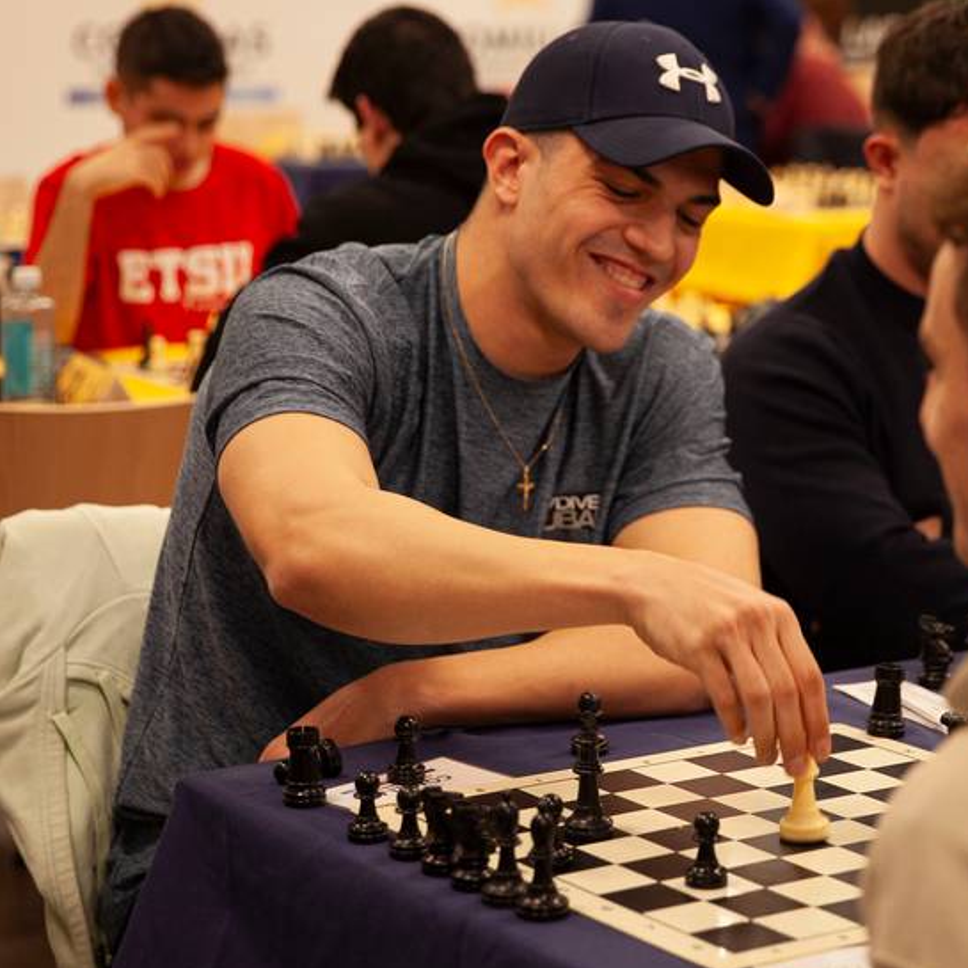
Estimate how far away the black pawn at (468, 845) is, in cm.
171.9
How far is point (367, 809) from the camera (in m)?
1.84
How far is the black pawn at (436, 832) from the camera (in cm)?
175.8
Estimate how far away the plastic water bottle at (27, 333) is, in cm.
424.2
